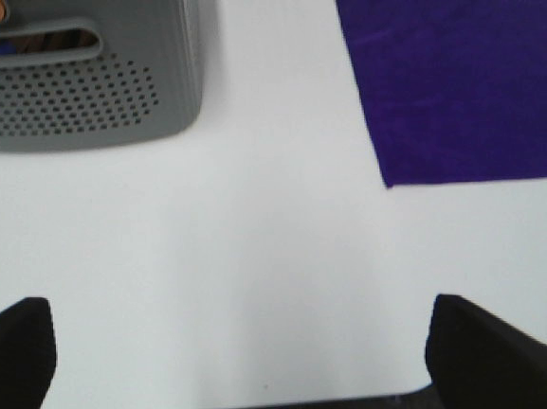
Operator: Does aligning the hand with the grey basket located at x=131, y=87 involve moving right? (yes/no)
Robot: No
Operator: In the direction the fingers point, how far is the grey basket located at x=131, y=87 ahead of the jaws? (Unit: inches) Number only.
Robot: 11.4
